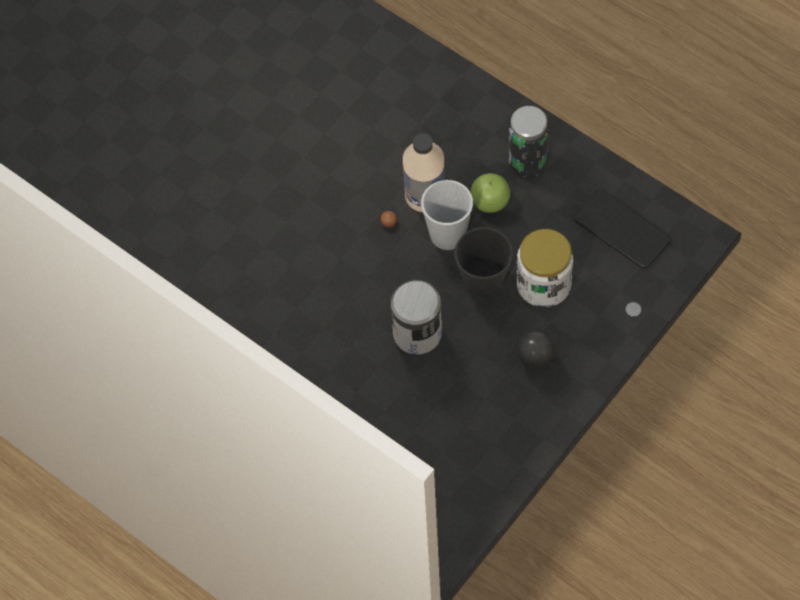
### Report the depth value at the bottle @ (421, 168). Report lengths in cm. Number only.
346

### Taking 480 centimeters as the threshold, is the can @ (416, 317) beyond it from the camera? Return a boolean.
False

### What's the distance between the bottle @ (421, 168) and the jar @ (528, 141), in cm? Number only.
17

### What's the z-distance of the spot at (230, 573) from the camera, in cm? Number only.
384

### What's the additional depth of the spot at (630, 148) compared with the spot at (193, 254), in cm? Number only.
92

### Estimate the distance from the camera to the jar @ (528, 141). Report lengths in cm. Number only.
349

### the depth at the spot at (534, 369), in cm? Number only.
341

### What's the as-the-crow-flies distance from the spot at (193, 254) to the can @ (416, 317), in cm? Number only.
41

